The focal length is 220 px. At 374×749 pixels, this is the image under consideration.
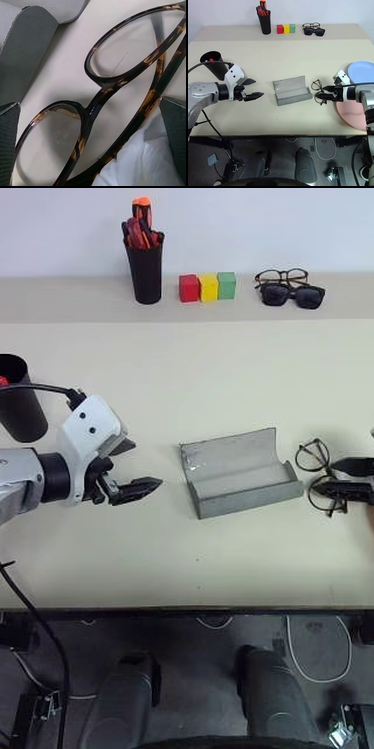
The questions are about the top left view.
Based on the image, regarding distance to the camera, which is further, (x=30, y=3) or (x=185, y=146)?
(x=30, y=3)

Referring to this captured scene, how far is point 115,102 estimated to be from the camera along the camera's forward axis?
11.6 centimetres

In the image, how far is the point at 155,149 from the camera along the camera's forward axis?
9.3cm

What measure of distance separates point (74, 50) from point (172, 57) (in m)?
0.054

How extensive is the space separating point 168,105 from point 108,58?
4.7 cm

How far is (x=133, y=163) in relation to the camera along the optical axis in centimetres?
9.2

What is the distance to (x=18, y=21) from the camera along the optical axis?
10.6cm

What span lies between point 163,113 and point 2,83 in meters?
0.077

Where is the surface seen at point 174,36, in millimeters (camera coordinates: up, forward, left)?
(26, 104, -37)

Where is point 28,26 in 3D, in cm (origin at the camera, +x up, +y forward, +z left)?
(3.4, 11.1, 3.3)

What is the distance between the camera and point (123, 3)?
137 mm

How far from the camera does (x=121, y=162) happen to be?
0.095 metres

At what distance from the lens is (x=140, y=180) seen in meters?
0.086

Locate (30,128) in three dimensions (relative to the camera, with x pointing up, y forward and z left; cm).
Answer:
(-2.0, 12.0, 3.5)

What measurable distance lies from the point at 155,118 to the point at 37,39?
2.84 inches

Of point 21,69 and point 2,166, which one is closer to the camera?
point 2,166

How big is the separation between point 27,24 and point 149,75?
0.068m

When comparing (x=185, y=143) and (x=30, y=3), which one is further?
(x=30, y=3)

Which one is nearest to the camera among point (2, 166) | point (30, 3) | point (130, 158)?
point (2, 166)

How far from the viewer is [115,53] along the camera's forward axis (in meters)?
0.126

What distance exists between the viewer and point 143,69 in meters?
0.104

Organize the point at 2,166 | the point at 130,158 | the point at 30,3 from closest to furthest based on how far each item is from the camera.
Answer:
the point at 2,166 < the point at 130,158 < the point at 30,3

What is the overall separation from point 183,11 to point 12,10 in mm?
107
